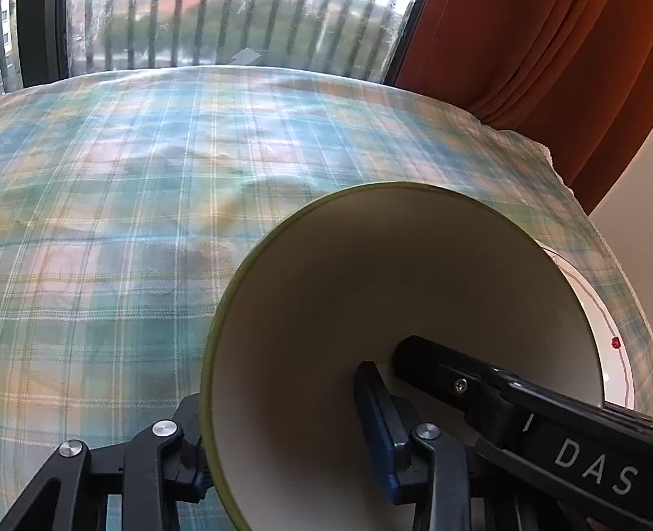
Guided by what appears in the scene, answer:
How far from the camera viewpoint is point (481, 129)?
0.542m

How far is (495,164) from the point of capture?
45.5cm

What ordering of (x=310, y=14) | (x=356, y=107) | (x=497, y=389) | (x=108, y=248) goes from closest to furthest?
(x=497, y=389)
(x=108, y=248)
(x=356, y=107)
(x=310, y=14)

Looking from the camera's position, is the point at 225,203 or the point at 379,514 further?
the point at 225,203

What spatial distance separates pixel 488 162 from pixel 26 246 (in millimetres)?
565

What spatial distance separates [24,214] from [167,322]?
157 millimetres

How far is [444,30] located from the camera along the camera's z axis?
1.431 feet

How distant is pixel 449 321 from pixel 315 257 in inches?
2.55

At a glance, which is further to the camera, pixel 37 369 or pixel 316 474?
pixel 37 369

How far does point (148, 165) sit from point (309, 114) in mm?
206

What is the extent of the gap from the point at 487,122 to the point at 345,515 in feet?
2.266

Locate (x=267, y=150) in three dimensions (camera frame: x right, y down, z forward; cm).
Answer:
(-5.3, -10.8, 28.8)

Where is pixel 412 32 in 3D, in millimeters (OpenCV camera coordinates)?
(164, -417, 463)

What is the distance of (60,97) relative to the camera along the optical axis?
274 mm

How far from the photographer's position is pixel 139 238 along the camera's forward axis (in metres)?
0.187

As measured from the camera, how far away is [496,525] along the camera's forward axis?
0.051m

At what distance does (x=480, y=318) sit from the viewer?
0.399ft

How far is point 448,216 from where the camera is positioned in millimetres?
112

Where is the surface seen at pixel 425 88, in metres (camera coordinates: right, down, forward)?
(0.192, -0.332, 0.532)

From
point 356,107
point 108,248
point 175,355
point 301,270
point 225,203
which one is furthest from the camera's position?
point 356,107

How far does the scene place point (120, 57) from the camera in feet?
1.492

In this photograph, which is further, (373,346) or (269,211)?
(269,211)

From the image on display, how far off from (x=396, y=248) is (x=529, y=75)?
59.2 cm
